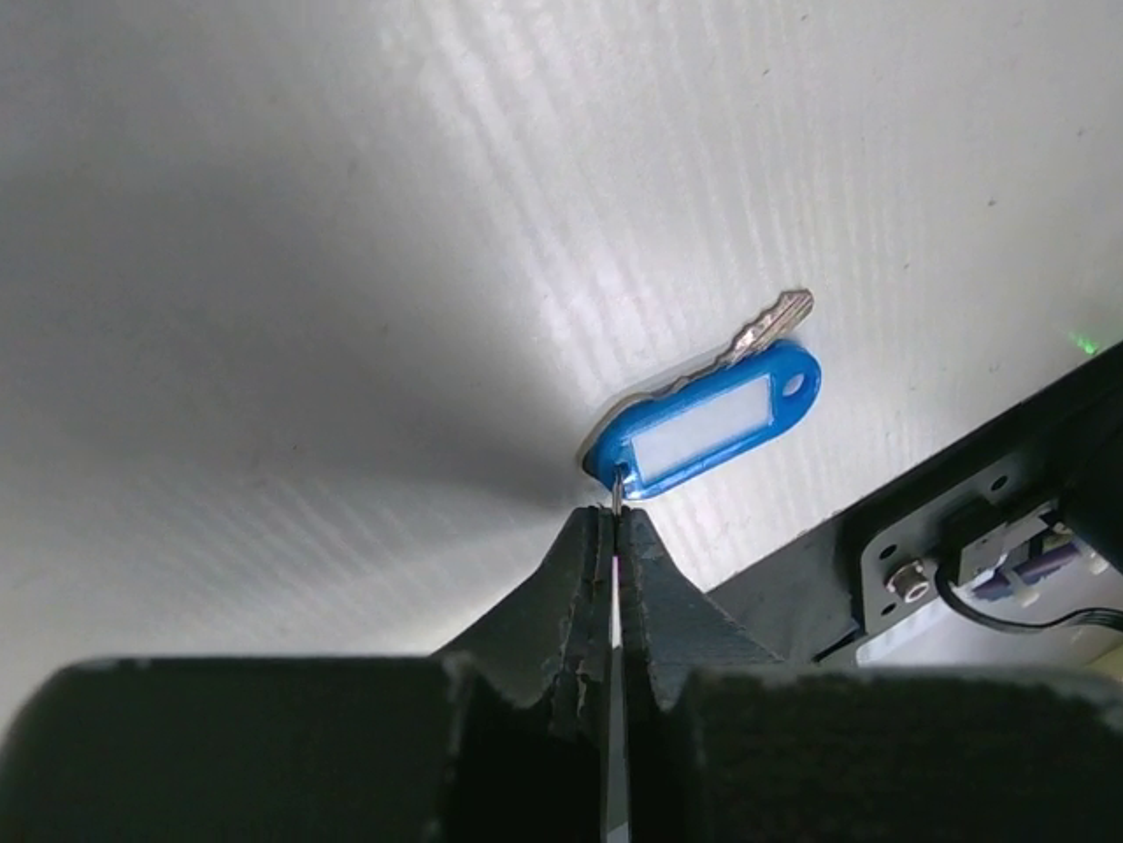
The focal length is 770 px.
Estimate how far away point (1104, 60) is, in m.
0.14
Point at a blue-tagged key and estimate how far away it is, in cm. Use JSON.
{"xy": [683, 429], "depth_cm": 14.5}
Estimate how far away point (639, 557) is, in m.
0.11
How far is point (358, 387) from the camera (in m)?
0.11
